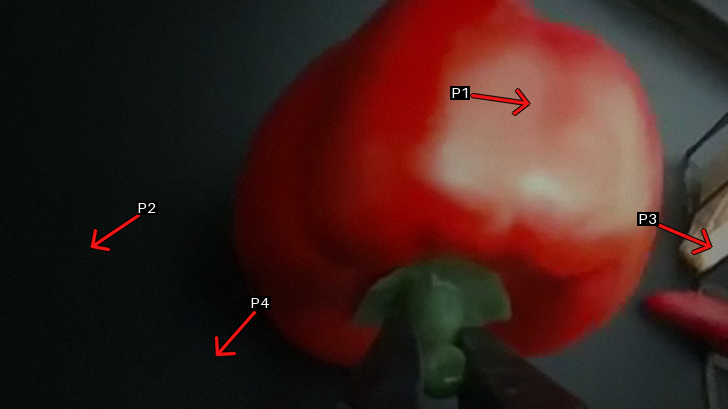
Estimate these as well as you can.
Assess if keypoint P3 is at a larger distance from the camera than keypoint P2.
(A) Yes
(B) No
A
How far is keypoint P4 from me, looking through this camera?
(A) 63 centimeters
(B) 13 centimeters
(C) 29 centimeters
B
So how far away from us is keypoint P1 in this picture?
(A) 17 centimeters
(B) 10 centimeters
B
